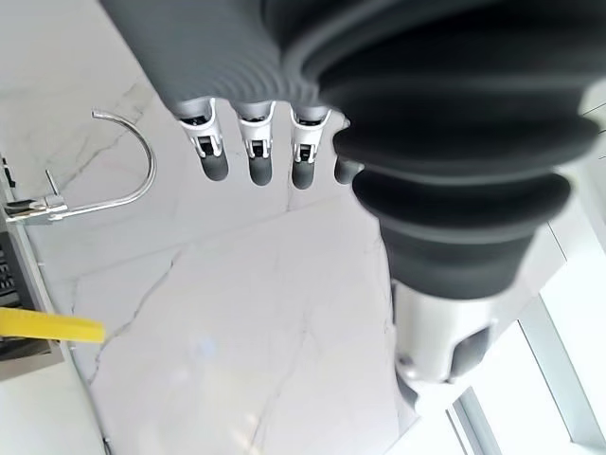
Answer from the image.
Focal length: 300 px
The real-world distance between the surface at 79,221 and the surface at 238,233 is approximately 0.37 metres.
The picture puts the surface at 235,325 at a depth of 0.79 metres.
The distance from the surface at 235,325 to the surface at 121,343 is 0.26 metres.
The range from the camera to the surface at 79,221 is 0.68 metres.
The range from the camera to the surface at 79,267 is 0.66 metres.
